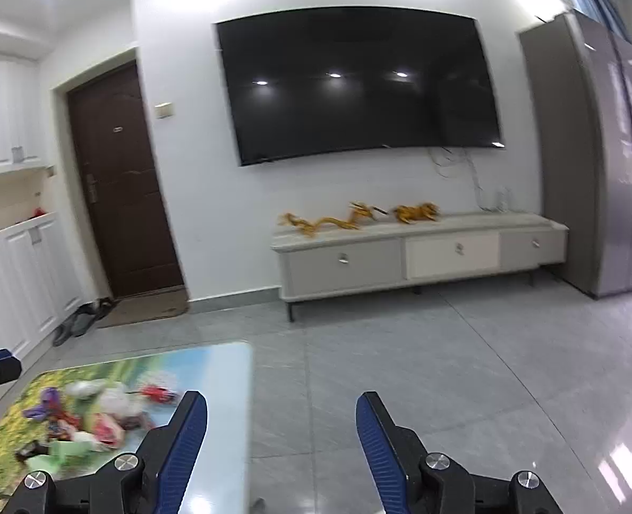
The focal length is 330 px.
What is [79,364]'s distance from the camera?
1.457m

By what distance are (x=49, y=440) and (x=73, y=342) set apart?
190.5 cm

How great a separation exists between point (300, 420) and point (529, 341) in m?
1.080

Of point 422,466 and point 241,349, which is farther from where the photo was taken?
point 241,349

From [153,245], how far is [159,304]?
1.709 ft

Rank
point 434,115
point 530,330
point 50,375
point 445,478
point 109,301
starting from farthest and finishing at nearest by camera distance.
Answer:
point 109,301 > point 434,115 > point 530,330 > point 50,375 > point 445,478

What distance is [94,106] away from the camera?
6.753ft

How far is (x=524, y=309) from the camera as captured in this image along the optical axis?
1502mm

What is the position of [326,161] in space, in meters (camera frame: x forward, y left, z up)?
(1.749, -0.064, 0.524)

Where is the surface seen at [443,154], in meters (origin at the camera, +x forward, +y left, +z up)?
(1.786, -0.761, 0.628)

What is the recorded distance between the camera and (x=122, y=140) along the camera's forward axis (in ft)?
7.113

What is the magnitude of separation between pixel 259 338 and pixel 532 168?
208.2cm

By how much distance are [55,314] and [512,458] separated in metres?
2.741

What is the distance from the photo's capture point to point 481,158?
1803 millimetres

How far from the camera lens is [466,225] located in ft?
5.404

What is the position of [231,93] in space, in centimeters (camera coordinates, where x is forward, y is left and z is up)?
(154.0, 41.4, 88.4)

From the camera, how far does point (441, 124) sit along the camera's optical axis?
167.2cm

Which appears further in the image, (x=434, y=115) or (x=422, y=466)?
(x=434, y=115)

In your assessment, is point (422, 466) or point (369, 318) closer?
point (422, 466)

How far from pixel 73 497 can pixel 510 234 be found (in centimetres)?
199.2

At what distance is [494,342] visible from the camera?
1269 mm

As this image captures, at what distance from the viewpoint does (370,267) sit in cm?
163.1

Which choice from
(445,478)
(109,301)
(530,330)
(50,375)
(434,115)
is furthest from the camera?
(109,301)
